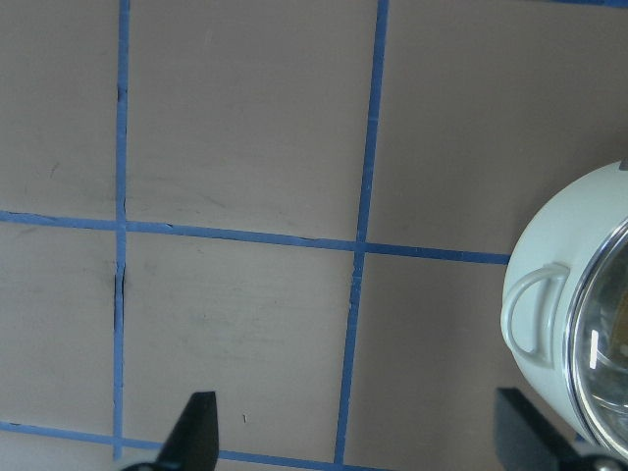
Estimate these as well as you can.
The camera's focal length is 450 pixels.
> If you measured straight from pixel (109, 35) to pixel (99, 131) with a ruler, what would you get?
9.0 cm
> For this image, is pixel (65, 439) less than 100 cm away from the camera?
yes
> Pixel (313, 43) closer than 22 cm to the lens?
no
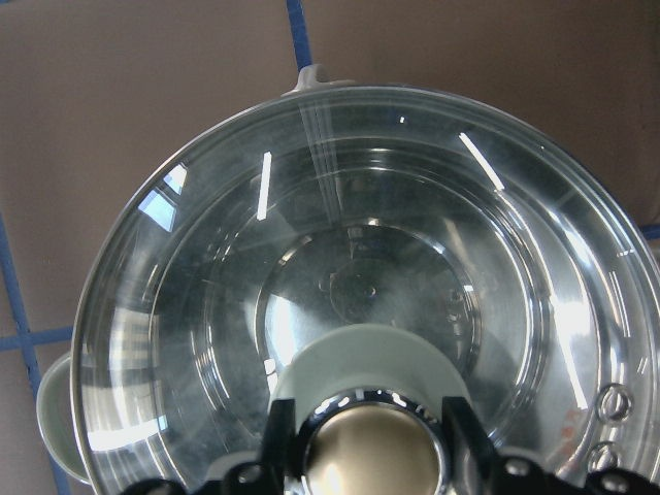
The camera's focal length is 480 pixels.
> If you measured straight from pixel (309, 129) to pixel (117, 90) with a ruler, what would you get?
19.1 cm
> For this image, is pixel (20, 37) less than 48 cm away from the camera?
yes
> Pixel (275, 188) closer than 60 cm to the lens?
yes
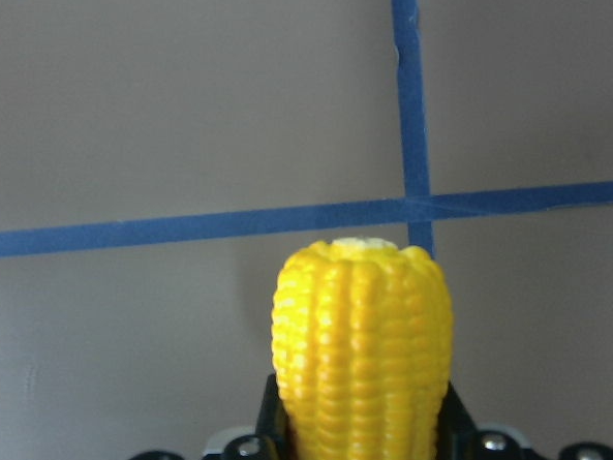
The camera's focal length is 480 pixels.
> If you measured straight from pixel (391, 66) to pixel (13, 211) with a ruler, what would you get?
15.6 cm
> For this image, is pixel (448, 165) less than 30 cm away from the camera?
yes
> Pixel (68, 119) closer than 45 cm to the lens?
yes
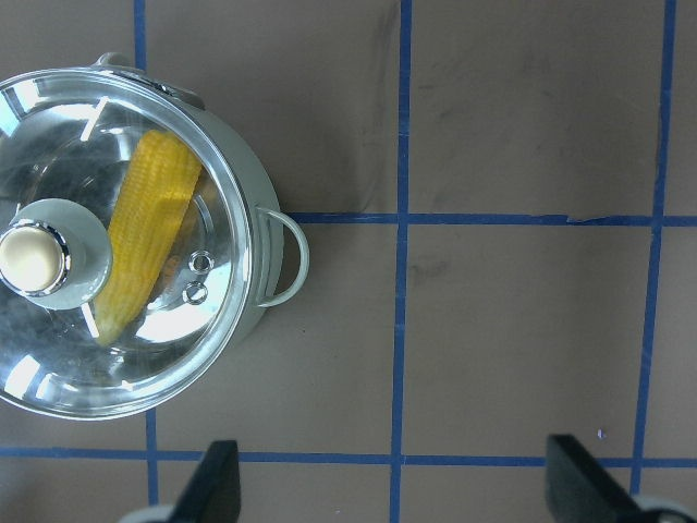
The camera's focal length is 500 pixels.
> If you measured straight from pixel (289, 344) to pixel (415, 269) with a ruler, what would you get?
14.2 cm
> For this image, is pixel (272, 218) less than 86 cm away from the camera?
yes
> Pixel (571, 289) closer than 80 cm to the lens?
yes
